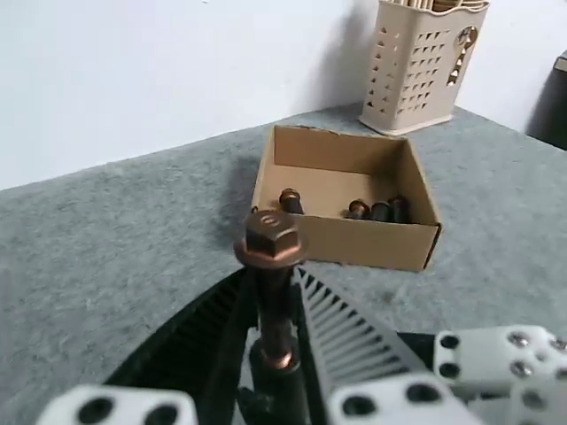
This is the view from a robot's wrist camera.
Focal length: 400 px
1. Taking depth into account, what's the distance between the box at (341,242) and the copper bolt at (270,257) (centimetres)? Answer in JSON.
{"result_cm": 22.0}
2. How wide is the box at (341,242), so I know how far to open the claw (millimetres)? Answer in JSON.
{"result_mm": 153}
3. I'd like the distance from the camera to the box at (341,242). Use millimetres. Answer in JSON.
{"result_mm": 329}
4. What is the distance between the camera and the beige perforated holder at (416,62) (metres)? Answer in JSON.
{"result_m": 0.472}
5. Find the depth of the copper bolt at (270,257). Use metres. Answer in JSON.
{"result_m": 0.115}
